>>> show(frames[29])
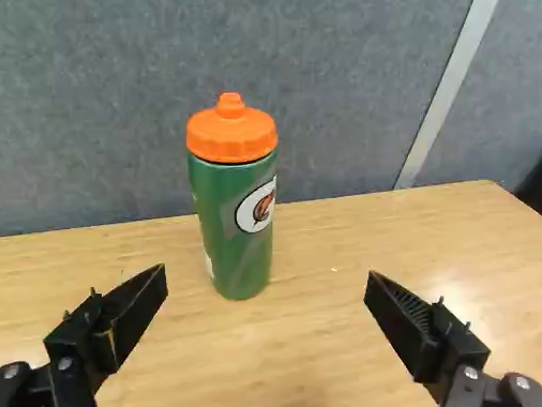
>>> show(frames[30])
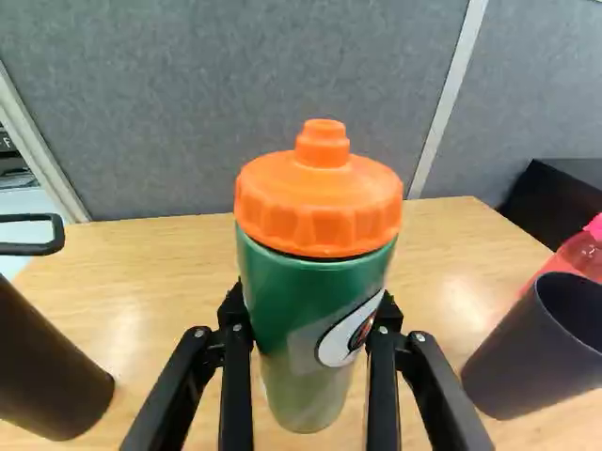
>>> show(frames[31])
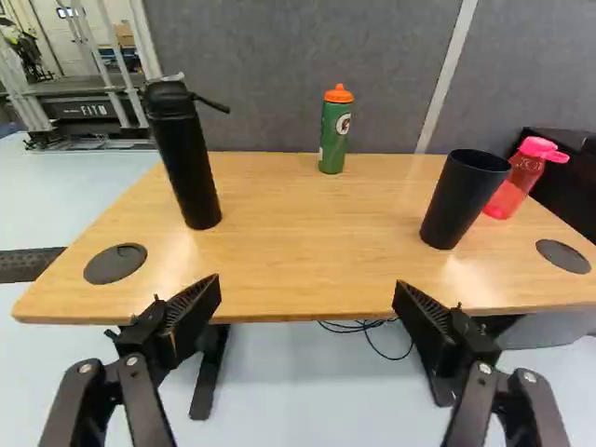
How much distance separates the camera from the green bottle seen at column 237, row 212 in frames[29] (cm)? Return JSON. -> {"estimate_cm": 20.8}
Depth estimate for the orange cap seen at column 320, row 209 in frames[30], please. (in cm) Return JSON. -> {"estimate_cm": 6.6}
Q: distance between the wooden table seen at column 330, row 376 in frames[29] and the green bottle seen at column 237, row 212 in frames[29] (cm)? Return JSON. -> {"estimate_cm": 18.4}
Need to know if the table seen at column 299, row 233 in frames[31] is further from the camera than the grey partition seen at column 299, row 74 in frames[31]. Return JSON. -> {"estimate": false}
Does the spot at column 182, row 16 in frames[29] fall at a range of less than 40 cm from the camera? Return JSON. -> {"estimate": true}
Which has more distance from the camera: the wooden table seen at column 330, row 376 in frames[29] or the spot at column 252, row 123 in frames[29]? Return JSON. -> {"estimate": "wooden table seen at column 330, row 376 in frames[29]"}
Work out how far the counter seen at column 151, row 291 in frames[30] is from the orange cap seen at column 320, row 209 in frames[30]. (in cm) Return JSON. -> {"estimate_cm": 41.2}
